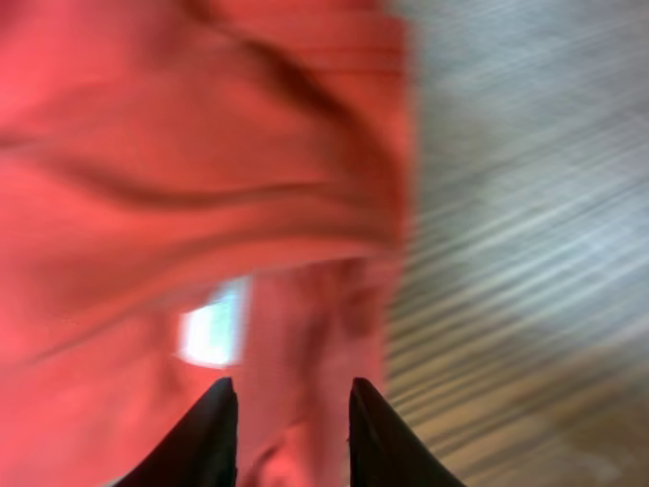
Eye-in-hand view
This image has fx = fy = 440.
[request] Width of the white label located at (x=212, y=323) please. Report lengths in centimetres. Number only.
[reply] 2.3
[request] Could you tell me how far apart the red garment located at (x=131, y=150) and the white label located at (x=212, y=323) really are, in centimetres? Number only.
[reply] 7.1
